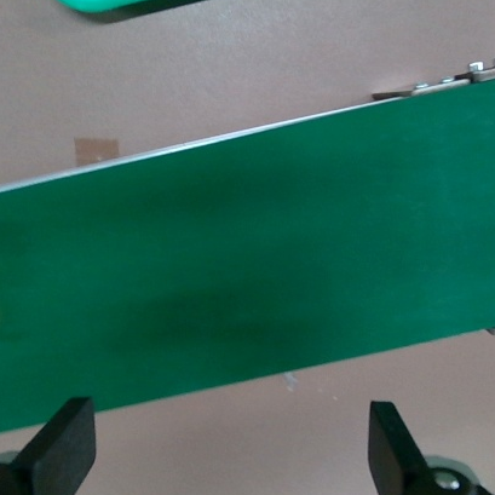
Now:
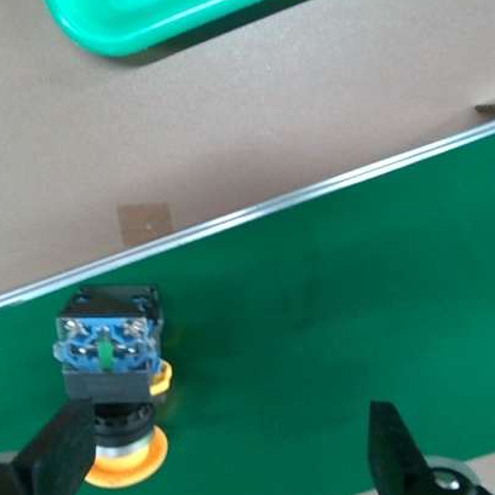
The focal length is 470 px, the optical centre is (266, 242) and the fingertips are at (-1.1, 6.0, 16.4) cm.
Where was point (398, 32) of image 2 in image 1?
[316, 26]
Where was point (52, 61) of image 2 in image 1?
[32, 8]
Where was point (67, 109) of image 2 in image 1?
[40, 50]
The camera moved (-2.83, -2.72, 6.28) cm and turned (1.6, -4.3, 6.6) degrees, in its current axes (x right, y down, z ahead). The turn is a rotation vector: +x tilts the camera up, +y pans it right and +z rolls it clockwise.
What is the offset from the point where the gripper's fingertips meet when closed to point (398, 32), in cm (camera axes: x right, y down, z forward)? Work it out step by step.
Match in image 1: (316, 26)
Lens distortion: small
Without the rotation = (316, 26) rotated by (-1.6, 4.3, -6.6) degrees = (327, 34)
Parallax in x = 327 - 398 = -71 px
Pixels from centre = 327 - 266 = 61 px
Depth = (focal length × move right - pixels from centre × move ahead) / parallax = (470 × (-2.83) - 61 × 6.28) / (-71) = (-1330.1 - 383.08) / (-71) = -1713.18 / (-71) = 24.1 cm
Right of the camera = (x - centre x) × depth / focal length = (398 - 266) × 24.1 / 470 = 6.8 cm
Down from the camera = (y - centre y) × depth / focal length = (32 - 242) × 24.1 / 470 = -10.8 cm
Offset = (right, down, depth) - fingertips = (6.8, -10.8, 24.1) - (-1.1, 6.0, 16.4) = (7.9, -16.8, 7.7) cm
Between the fingers? no
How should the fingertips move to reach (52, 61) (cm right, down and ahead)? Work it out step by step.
Match in image 1: (32, 8)
Lens distortion: small
Without the rotation = (32, 8) rotated by (-1.6, 4.3, -6.6) degrees = (54, 57)
Parallax in y = 57 - 61 = -4 px, too small to triangulate
Depth by eye ≈ 23.9 cm
Right of the camera ≈ -11.0 cm
Down from the camera ≈ -9.4 cm
Offset = (right, down, depth) - fingertips = (-11.0, -9.4, 23.9) - (-1.1, 6.0, 16.4) = (-9.9, -15.4, 7.5) cm
Between the fingers? no
